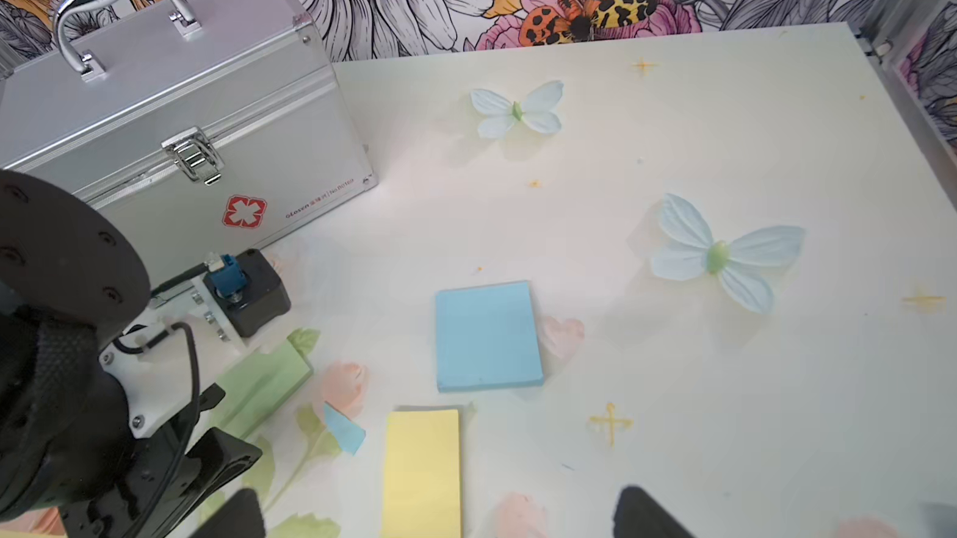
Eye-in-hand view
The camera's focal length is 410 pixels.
the yellow square at x=422, y=461 along-axis offset from the gripper tips: 135 millimeters.
L/R of the yellow square at x=422, y=461 w.r.t. gripper: Left.
